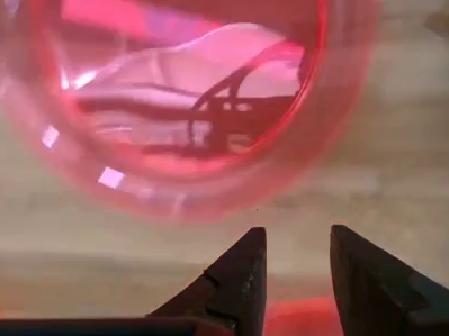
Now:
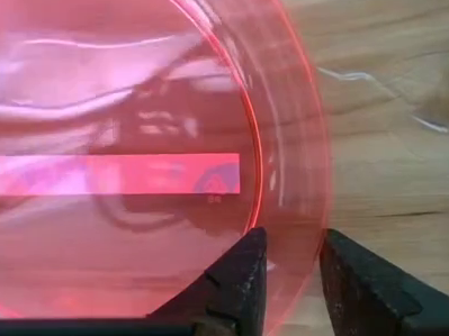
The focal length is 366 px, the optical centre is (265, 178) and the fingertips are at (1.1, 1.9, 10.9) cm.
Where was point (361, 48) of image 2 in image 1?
out of view
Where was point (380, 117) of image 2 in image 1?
[402, 28]
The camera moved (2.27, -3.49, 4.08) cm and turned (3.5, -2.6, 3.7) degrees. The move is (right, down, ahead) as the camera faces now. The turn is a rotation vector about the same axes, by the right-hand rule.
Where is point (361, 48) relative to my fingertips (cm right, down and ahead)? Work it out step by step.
In image 1: out of view, so can't triangulate
Estimated depth ≈ 9.1 cm
Right of the camera = (x - centre x) × depth / focal length = (361 - 265) × 9.1 / 366 = 2.4 cm
Down from the camera = (y - centre y) × depth / focal length = (48 - 178) × 9.1 / 366 = -3.2 cm
From the fingertips = (right, down, depth) - fingertips = (2.4, -3.2, 9.1) - (1.1, 1.9, 10.9) = (1.3, -5.1, -1.8) cm
Would the fingertips close on that exact spot? no
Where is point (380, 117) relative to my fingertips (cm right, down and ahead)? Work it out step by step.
In image 1: (402, 28)
Lens distortion: small
Without the rotation = (402, 28) rotated by (-3.5, 2.6, -3.7) degrees = (408, 42)
Disparity in y = 42 - 117 = -75 px
Pixels from centre = 42 - 178 = -136 px
Depth = (focal length × move down - pixels from centre × move ahead) / disparity = (366 × (-3.49) - (-136) × 4.08) / (-75) = (-1277.34 - (-554.88)) / (-75) = -722.46 / (-75) = 9.6 cm
Right of the camera = (x - centre x) × depth / focal length = (380 - 265) × 9.6 / 366 = 3.0 cm
Down from the camera = (y - centre y) × depth / focal length = (117 - 178) × 9.6 / 366 = -1.6 cm
From the fingertips = (right, down, depth) - fingertips = (3.0, -1.6, 9.6) - (1.1, 1.9, 10.9) = (1.9, -3.5, -1.3) cm
Would the fingertips close on that exact spot? no
